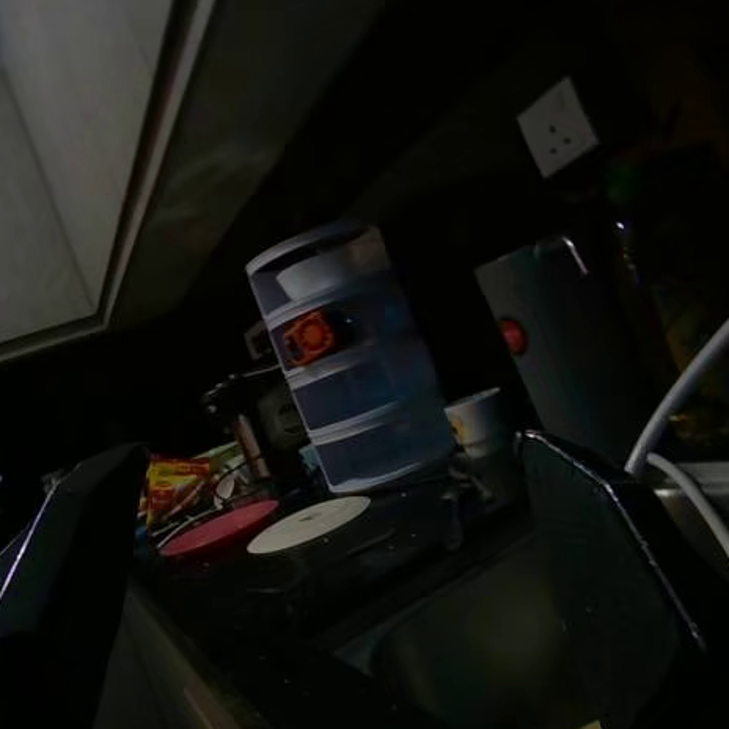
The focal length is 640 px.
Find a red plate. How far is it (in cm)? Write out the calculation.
Pixel: (241, 523)
Endpoints: (163, 554), (276, 509)
Size in pixels = √((276 - 163)² + (554 - 509)²) = 122 px
Physical size ≈ 19.6 cm
Depth = focal length × physical size / size in pixels = 640 × 19.6 / 122 = 102.8 cm
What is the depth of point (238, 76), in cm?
70.3
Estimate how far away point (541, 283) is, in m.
0.65
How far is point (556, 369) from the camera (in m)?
0.66
